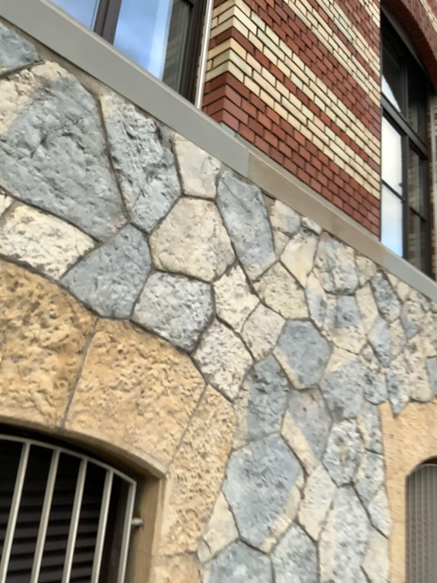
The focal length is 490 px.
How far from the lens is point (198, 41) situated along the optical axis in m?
2.62

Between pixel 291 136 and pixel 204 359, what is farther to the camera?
pixel 291 136

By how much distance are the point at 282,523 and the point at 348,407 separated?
83 cm

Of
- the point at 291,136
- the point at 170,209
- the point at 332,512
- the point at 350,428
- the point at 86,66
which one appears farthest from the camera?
the point at 291,136

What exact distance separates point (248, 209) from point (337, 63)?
1797mm

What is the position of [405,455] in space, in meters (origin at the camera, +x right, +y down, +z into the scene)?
(1.26, 1.15, 3.30)

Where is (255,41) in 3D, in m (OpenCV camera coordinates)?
(0.21, -1.37, 2.74)

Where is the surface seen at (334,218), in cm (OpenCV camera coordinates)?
(70, -40, 294)

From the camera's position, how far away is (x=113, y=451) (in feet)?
5.40

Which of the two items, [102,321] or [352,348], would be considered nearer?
[102,321]

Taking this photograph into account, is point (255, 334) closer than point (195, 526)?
No

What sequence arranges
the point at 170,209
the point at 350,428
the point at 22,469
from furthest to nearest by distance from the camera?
the point at 350,428 > the point at 170,209 > the point at 22,469

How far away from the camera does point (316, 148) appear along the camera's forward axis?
3.08 metres

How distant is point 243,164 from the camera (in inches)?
91.0

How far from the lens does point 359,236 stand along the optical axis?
3096 mm

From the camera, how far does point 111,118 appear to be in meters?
1.76

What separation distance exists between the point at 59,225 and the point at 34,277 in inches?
7.6

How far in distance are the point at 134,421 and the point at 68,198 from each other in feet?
2.54

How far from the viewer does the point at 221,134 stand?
7.27 ft

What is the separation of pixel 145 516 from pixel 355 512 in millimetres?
1403

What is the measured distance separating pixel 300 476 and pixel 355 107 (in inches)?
102

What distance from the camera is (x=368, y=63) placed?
3891 mm

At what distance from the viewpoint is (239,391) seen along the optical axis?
207 centimetres
